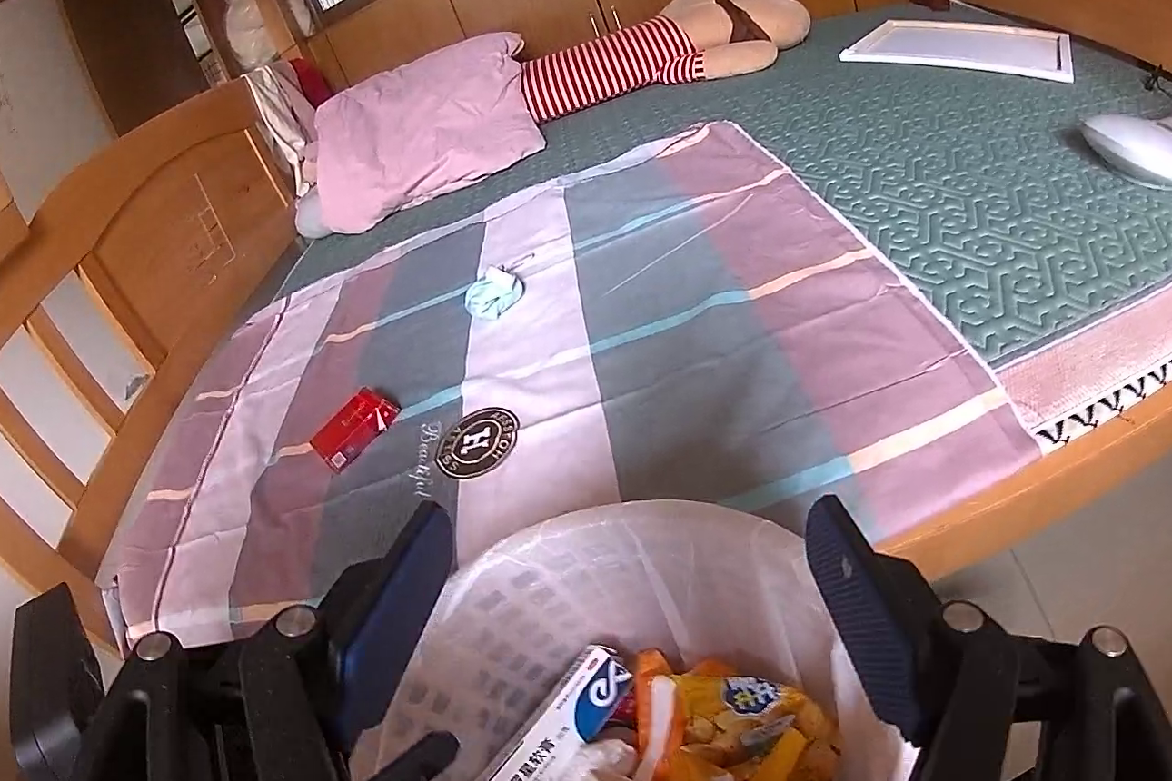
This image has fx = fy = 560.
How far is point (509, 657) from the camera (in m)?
0.311
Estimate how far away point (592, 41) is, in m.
1.167
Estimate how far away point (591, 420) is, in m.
0.448
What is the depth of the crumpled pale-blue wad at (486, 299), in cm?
63.6
